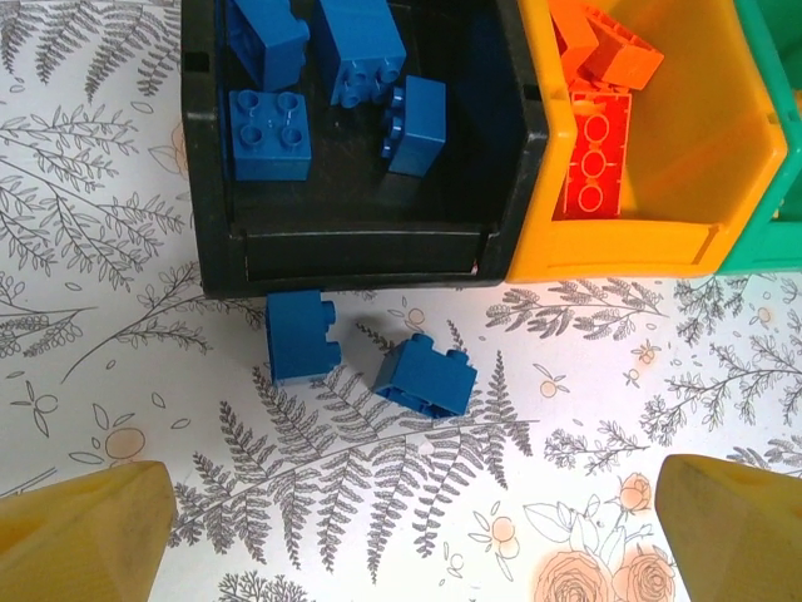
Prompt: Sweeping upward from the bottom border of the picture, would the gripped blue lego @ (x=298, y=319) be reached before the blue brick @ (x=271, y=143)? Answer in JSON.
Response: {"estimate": "yes"}

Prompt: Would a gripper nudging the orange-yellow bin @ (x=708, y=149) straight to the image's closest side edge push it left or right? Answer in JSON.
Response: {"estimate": "right"}

